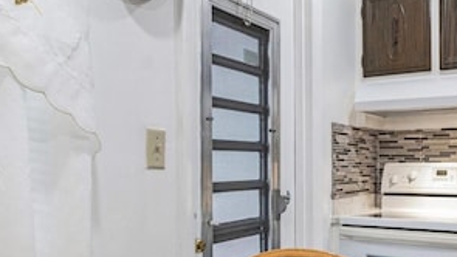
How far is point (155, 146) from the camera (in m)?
1.438
